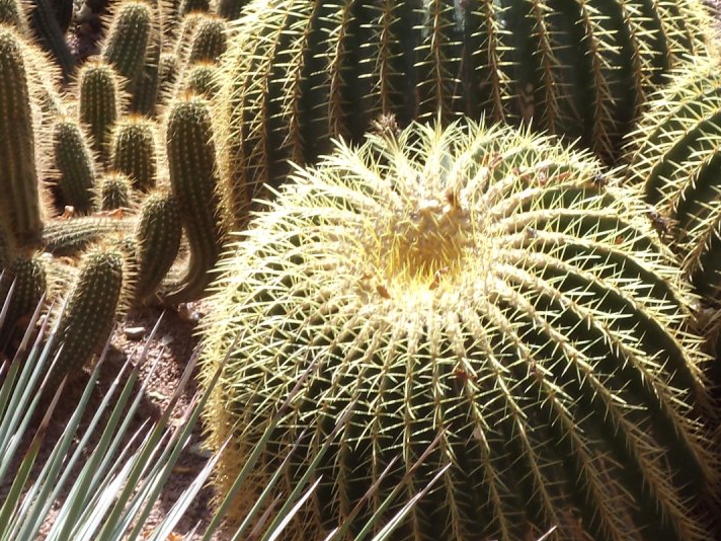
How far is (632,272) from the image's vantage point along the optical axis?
2.20 meters

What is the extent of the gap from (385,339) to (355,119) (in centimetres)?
82

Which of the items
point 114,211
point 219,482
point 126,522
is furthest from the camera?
point 114,211

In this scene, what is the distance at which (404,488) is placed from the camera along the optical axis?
2058 millimetres

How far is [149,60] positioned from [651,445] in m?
2.76

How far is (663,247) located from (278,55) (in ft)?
3.31

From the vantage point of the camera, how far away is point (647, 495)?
2.19 metres

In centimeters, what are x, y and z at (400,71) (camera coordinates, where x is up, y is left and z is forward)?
(42, -8, 269)

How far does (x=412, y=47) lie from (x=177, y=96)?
978 millimetres

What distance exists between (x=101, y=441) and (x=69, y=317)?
1890 mm

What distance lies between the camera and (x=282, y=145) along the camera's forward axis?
2849 millimetres

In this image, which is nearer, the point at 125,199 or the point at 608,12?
the point at 608,12

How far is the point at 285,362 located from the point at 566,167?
63cm

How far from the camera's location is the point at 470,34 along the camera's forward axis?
2642mm

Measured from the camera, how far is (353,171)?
2365mm

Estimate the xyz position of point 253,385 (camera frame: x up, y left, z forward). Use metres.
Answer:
(-0.20, 0.18, 2.21)

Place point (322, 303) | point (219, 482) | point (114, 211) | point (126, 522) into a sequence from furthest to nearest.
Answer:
1. point (114, 211)
2. point (219, 482)
3. point (322, 303)
4. point (126, 522)

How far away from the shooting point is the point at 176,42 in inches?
181

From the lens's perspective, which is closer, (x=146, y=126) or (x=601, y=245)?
(x=601, y=245)

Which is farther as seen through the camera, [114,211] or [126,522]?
[114,211]

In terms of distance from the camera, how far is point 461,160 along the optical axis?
2.29 meters

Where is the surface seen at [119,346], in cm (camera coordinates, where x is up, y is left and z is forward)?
(-21, 65, 355)

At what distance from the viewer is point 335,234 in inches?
86.9
